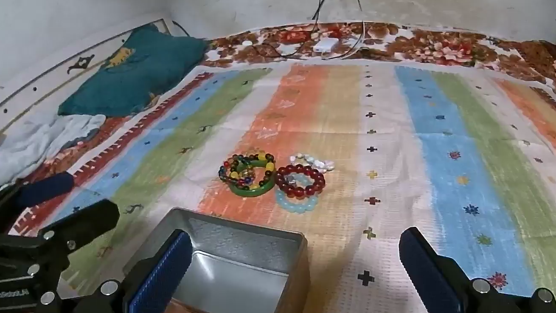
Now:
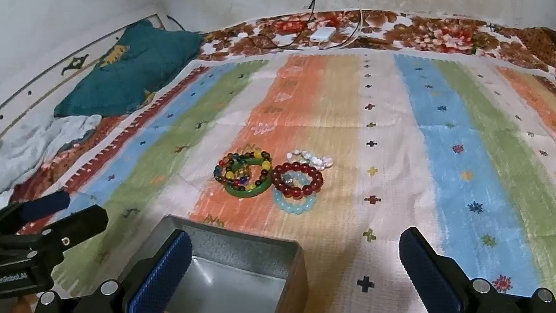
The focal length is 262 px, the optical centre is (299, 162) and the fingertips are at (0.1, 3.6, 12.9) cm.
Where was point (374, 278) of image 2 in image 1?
[374, 273]
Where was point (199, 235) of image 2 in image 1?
[205, 229]
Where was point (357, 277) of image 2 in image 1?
[357, 272]
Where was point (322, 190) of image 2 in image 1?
[324, 191]
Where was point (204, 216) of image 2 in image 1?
[208, 213]
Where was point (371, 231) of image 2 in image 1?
[370, 229]
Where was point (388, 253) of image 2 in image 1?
[386, 250]
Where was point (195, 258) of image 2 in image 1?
[199, 253]
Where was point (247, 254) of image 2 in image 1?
[252, 248]
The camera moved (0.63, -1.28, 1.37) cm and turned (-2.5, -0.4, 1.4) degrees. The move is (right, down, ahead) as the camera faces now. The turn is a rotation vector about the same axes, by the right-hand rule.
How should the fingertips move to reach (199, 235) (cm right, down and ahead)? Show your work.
In image 1: (205, 229)
Lens distortion: too large to triangulate
Depth by eye ≈ 23.5 cm
Right of the camera ≈ -9.7 cm
Down from the camera ≈ 7.2 cm
Offset = (right, down, depth) - fingertips = (-9.7, 7.2, 23.5) - (0.1, 3.6, 12.9) = (-9.8, 3.6, 10.6) cm
Between the fingers? no
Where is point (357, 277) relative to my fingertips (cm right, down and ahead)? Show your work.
In image 1: (357, 272)
Lens distortion: too large to triangulate
Depth by eye ≈ 22.5 cm
Right of the camera ≈ 5.5 cm
Down from the camera ≈ 10.9 cm
Offset = (right, down, depth) - fingertips = (5.5, 10.9, 22.5) - (0.1, 3.6, 12.9) = (5.4, 7.3, 9.6) cm
Between the fingers? no
